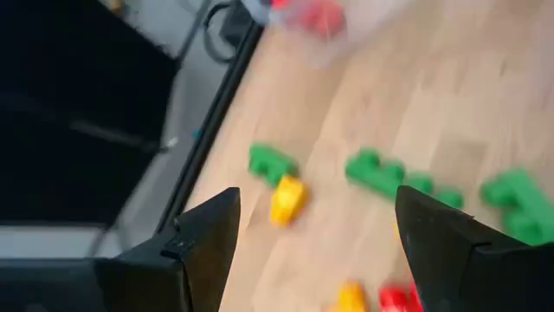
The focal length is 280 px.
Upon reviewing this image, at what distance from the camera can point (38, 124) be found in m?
1.064

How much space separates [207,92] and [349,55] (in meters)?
1.364

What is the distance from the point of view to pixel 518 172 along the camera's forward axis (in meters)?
0.269

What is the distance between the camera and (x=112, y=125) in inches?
51.39

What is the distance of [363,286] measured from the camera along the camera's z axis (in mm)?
322

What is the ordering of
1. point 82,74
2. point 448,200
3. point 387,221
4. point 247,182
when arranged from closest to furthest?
point 448,200, point 387,221, point 247,182, point 82,74

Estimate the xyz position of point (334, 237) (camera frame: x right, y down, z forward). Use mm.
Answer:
(68, 98, 346)

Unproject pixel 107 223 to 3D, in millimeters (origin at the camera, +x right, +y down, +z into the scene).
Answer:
(-951, 358, 1541)

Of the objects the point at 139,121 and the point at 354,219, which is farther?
the point at 139,121

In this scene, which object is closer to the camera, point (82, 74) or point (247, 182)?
point (247, 182)

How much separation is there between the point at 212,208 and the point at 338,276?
292 millimetres

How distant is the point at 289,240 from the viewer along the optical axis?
1.198 feet

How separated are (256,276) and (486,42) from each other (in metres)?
0.405

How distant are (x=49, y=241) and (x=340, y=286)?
7.248 ft

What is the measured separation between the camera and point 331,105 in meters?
0.385

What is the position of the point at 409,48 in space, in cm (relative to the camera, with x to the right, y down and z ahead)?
(16.9, -14.3, 36.2)

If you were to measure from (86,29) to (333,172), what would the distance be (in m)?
1.234

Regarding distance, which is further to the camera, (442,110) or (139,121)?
(139,121)

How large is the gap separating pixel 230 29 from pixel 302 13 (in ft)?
2.176

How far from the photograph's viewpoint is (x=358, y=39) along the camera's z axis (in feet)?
1.285

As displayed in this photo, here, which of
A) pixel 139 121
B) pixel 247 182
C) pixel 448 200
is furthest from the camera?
pixel 139 121

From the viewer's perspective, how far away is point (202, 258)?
0.224 feet

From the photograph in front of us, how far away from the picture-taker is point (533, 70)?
12.05 inches
